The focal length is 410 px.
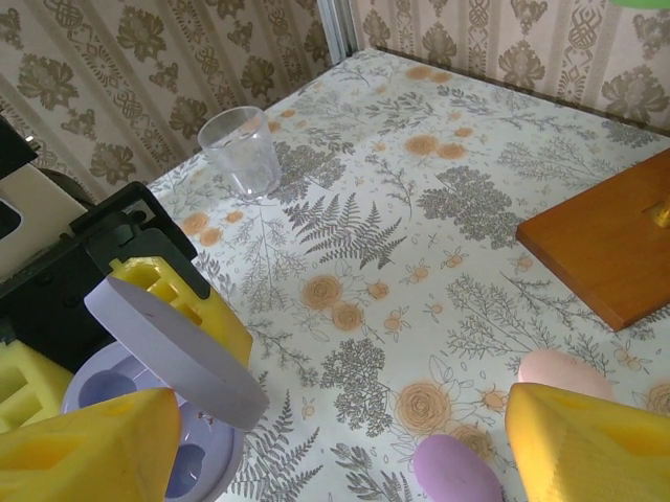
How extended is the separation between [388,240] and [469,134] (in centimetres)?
19.1

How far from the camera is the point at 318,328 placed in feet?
1.255

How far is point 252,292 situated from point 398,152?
0.831ft

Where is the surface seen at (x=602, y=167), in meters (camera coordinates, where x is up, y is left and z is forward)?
(0.087, -0.278, 0.425)

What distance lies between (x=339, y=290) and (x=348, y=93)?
1.220ft

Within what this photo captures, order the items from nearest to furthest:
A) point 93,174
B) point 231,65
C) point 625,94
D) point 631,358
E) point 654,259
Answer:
point 631,358 → point 654,259 → point 625,94 → point 93,174 → point 231,65

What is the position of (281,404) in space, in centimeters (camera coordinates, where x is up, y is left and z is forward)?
(-12.9, 4.8, 34.4)

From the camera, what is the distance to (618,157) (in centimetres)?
42.9

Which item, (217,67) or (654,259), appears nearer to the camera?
(654,259)

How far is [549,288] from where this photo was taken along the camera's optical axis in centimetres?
35.4

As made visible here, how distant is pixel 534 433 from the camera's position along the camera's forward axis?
0.269 ft

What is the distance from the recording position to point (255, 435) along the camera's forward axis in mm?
331

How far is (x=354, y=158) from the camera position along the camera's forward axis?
532mm

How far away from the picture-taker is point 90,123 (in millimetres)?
593

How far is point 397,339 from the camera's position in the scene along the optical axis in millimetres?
357

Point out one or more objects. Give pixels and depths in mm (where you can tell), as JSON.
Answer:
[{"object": "closed purple oval case", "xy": [455, 472], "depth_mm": 259}, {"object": "clear cup", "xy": [241, 152]}]

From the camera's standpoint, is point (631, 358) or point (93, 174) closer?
point (631, 358)

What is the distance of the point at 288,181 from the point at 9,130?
0.413m
